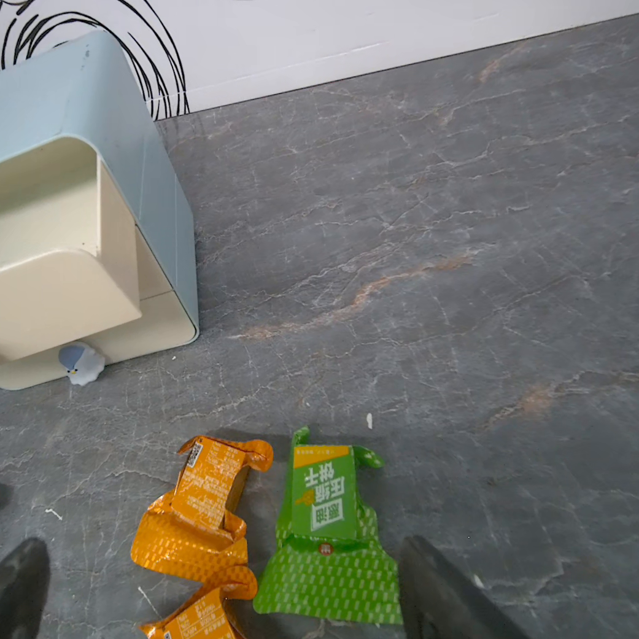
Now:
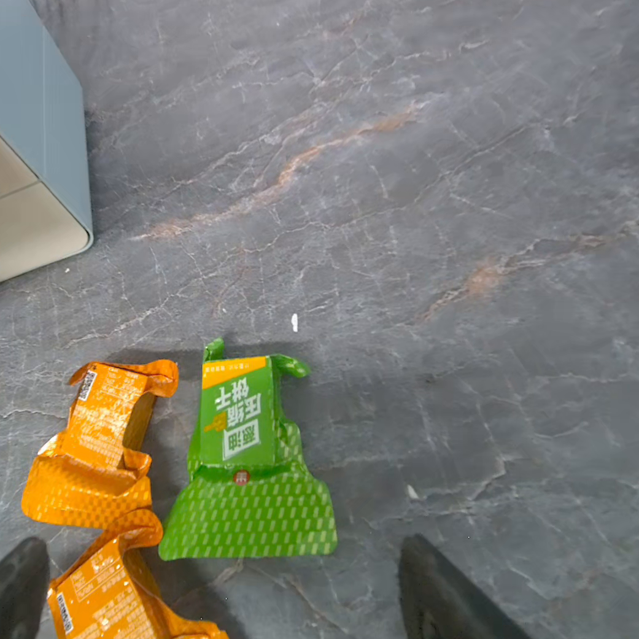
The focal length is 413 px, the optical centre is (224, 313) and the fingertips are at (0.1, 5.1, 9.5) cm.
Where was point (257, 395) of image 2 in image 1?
[341, 478]
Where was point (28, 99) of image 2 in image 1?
[168, 229]
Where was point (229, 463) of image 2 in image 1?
[316, 534]
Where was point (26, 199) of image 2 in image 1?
[160, 301]
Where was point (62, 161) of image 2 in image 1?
[184, 274]
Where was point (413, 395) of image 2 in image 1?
[476, 494]
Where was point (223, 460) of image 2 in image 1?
[311, 531]
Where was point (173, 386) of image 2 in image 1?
[266, 463]
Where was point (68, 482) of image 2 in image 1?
[175, 535]
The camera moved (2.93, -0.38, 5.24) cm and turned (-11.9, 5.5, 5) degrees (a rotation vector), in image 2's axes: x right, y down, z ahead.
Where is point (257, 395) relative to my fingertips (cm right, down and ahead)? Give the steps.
Same point in image 1: (341, 478)
Lens distortion: small
Corrected for the turn = (341, 478) rotated by (11.9, -5.5, -5) degrees = (303, 374)
Shift in x = 303 - 257 = 46 px
Pixels from centre = 303 - 224 = 79 px
Depth = (focal length · move right - pixels from centre · move ahead) / shift = (413 · 2.93 - 79 · 5.24) / 46 = (1210.09 - 413.96) / 46 = 796.13 / 46 = 17.3 cm
Right of the camera ≈ 1.4 cm
Down from the camera ≈ 3.2 cm
From the fingertips = (right, down, depth) - fingertips = (1.4, 3.2, 17.3) - (0.1, 5.1, 9.5) = (1.3, -1.9, 7.8) cm
Is that point where the fingertips would close? no
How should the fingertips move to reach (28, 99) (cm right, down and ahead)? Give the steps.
Same point in image 1: (168, 229)
Lens distortion: small
Corrected for the turn = (168, 229) rotated by (11.9, -5.5, -5) degrees = (110, 139)
Shift in x = 110 - 28 = 82 px
Pixels from centre = 110 - 224 = -114 px
Depth = (focal length · move right - pixels from centre · move ahead) / shift = (413 · 2.93 - (-114) · 5.24) / 82 = (1210.09 - (-597.36)) / 82 = 1807.45 / 82 = 22.0 cm
Right of the camera ≈ -10.5 cm
Down from the camera ≈ -10.7 cm
From the fingertips = (right, down, depth) - fingertips = (-10.5, -10.7, 22.0) - (0.1, 5.1, 9.5) = (-10.6, -15.8, 12.5) cm
Is that point where the fingertips would close? no
